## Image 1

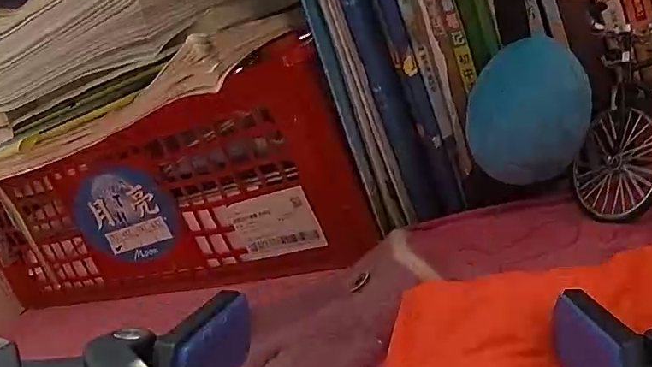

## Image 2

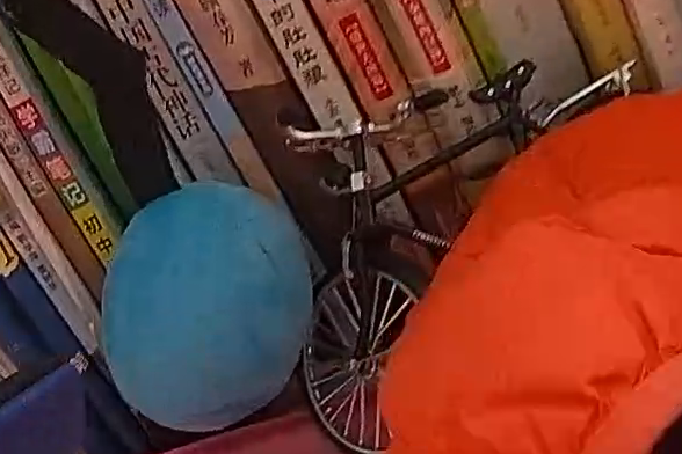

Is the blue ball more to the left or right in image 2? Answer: left
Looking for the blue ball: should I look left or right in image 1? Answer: right
